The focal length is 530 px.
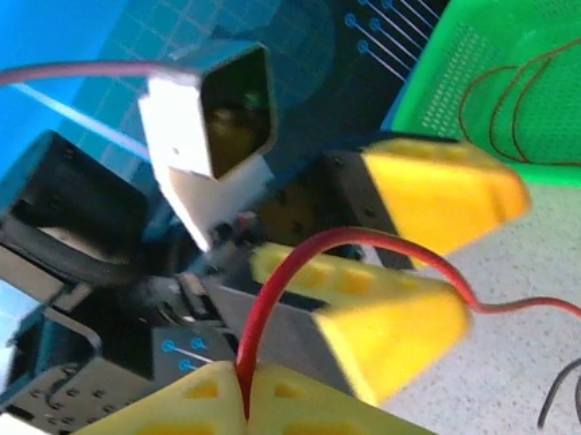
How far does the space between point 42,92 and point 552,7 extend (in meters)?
0.591

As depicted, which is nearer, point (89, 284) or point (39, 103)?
point (89, 284)

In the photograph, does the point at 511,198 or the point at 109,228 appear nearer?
the point at 511,198

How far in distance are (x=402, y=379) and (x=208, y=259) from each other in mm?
85

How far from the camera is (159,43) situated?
0.643m

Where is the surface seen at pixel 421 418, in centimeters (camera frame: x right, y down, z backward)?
(12.9, 20.0, -54.6)

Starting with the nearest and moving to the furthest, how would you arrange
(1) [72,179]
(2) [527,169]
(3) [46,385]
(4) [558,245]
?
(1) [72,179], (3) [46,385], (2) [527,169], (4) [558,245]

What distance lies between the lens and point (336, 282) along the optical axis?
15.4 cm

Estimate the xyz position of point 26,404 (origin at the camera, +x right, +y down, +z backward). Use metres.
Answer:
(-0.140, 0.100, -0.270)

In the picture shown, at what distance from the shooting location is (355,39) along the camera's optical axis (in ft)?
2.520

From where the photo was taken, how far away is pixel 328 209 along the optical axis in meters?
0.233

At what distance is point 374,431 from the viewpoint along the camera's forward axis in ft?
0.228

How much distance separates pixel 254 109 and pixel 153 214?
90 millimetres

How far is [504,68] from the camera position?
0.649 m

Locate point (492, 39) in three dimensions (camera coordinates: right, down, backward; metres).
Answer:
(0.240, -0.213, -0.644)

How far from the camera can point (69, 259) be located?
0.748ft

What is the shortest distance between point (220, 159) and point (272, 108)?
0.114ft

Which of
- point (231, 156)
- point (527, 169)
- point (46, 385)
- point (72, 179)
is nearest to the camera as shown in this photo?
point (231, 156)

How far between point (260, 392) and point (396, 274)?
0.262 feet

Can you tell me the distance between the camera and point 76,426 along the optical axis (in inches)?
10.89

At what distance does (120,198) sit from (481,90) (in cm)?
53.1

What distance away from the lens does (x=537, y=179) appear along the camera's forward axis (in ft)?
1.475
